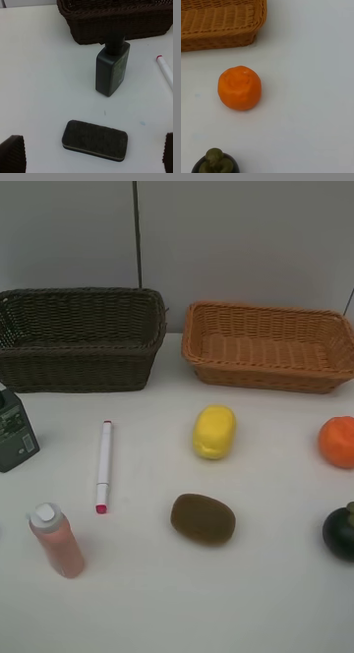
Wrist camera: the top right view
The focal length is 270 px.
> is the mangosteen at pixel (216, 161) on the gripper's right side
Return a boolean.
False
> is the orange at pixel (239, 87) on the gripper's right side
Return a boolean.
False
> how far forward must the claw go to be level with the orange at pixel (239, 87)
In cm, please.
Around 27.4 cm forward.
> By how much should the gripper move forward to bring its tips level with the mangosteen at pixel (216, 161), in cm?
16.7 cm from the fingertips.
